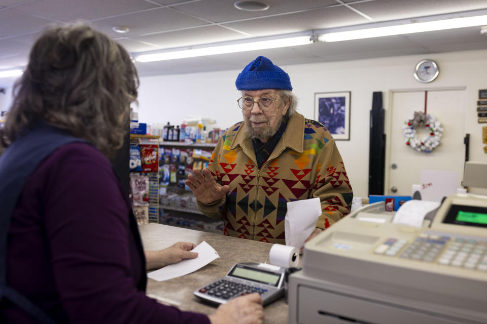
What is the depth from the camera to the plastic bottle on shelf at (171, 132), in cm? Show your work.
Edge pixels: (171, 125), (169, 141)
Actual size parallel to the image plane ≈ 24.5 cm
Size in the image = √((171 - 169)² + (141 - 125)²) = 16 px
Focal length ≈ 410 px
Depth = focal length × actual size / size in the image = 410 × 24.5 / 16 = 627.8 cm
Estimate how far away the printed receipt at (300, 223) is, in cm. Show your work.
Edge pixels: (299, 200), (299, 249)
Actual size parallel to the image plane ≈ 19.3 cm
Size in the image = 249 - 200 = 49 px
Depth = focal length × actual size / size in the image = 410 × 19.3 / 49 = 161.5 cm
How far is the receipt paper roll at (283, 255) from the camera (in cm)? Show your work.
Edge pixels: (268, 256), (299, 256)
Actual size parallel to the image plane ≈ 10.4 cm
Size in the image = 299 - 268 = 31 px
Depth = focal length × actual size / size in the image = 410 × 10.4 / 31 = 137.5 cm
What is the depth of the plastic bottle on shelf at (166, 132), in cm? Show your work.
Edge pixels: (168, 121), (164, 141)
Actual size parallel to the image plane ≈ 31.1 cm
Size in the image = √((168 - 164)² + (141 - 121)²) = 20 px
Depth = focal length × actual size / size in the image = 410 × 31.1 / 20 = 637.5 cm
